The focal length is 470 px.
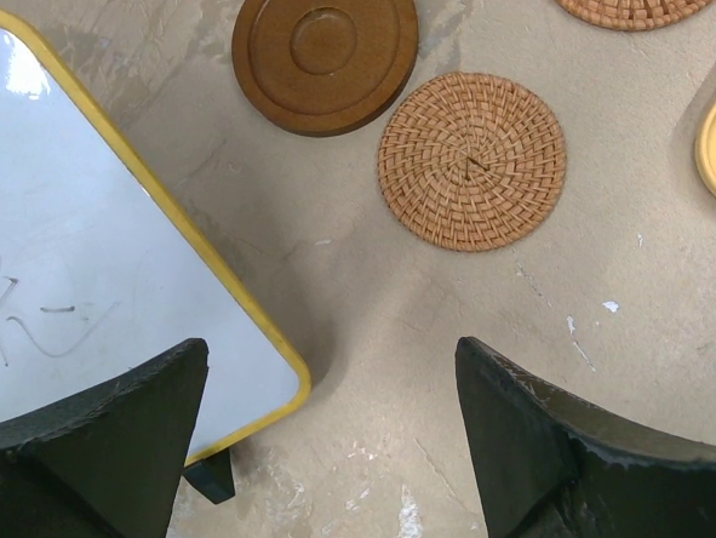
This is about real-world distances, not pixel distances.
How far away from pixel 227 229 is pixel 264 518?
0.170 metres

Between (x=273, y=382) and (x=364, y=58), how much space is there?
18.4 cm

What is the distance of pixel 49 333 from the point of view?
21.1 centimetres

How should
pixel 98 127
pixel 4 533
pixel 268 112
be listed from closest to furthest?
pixel 4 533 < pixel 98 127 < pixel 268 112

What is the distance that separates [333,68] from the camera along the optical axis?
0.271 metres

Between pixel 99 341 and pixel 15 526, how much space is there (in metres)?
0.169

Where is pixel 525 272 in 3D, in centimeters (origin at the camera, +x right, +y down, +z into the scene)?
(8.9, 0.2, 25.0)

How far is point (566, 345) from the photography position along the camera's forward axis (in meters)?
0.244

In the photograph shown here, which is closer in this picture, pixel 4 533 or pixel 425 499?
pixel 4 533

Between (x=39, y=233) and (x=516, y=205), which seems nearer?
(x=39, y=233)

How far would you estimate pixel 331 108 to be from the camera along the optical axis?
0.267 metres

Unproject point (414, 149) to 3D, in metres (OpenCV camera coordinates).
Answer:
(0.031, -0.066, 0.260)

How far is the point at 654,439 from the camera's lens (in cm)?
7.2

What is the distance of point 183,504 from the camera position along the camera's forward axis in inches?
11.01

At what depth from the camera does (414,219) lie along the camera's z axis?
0.259 m

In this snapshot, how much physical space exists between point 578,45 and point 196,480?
306 millimetres

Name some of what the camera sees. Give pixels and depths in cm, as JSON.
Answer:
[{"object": "woven coaster", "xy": [471, 160], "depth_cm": 25.3}, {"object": "dark coaster", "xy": [324, 51], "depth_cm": 27.3}]

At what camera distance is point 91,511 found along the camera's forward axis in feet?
0.267
